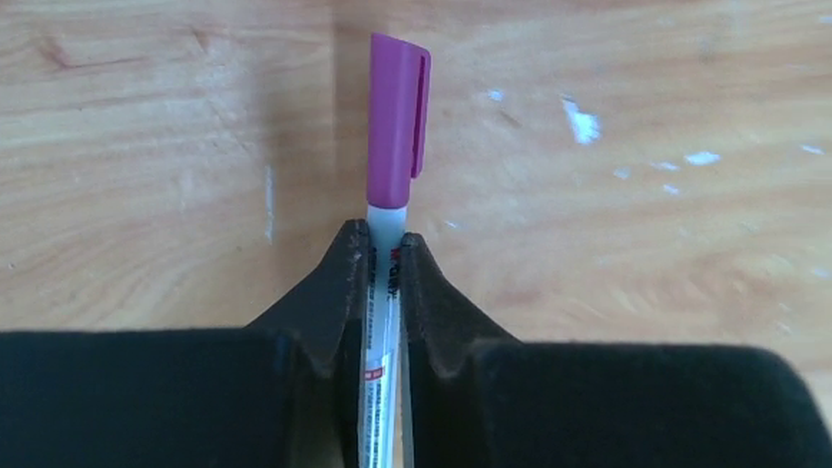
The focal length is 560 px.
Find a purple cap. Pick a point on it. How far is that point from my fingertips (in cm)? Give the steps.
Where the fingertips would meet: at (385, 240), depth ≈ 14.9 cm
Purple cap: at (400, 65), depth ≈ 12.5 cm
Forward = object depth - fingertip depth = 12.5 - 14.9 = -2.4 cm
Right of the fingertips ≈ 0.3 cm
Down from the fingertips ≈ -4.2 cm
Total distance = sqrt(forward^2 + right^2 + down^2) = sqrt((-2.4)^2 + 0.3^2 + (-4.2)^2) = 4.8 cm
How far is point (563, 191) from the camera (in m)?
0.169
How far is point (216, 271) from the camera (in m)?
0.163
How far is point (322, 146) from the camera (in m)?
0.156
